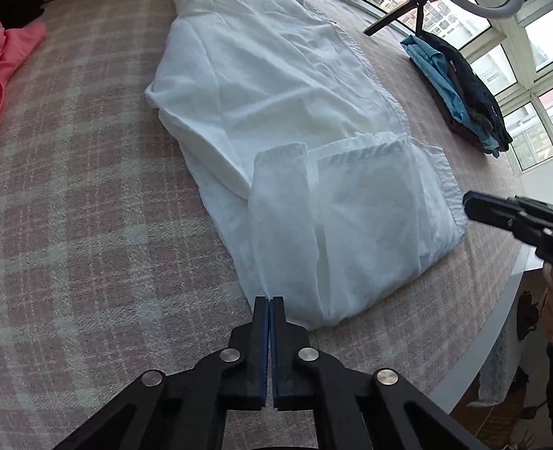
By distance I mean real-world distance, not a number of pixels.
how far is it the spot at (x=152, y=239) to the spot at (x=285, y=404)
9.6 cm
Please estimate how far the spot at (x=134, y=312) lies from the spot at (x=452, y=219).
27.1 cm
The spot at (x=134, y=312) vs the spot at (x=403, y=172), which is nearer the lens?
The spot at (x=134, y=312)
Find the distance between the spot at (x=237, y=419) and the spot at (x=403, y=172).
17.1 cm
